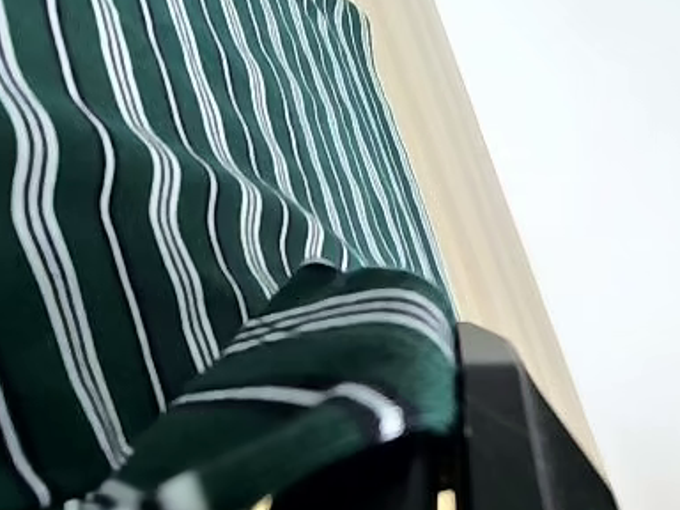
How far does pixel x=505, y=436 lie from the point of view of this shot, in centimeters? Write numbers in words.
six centimetres

Pixel x=634, y=32 vs pixel x=491, y=487, which is nearer the lens?
pixel x=491, y=487

Of pixel x=565, y=115 and pixel x=162, y=459, which one is farther from the camera?
pixel x=565, y=115

Please tell me the depth of pixel x=317, y=450 as seen from the camera. Use centimeters. Write numbers in words.
seven centimetres

Estimate how far pixel x=664, y=64 lies from pixel x=317, y=450 in the physical scene. Use centimeters. Write numbers in words.
sixty-eight centimetres

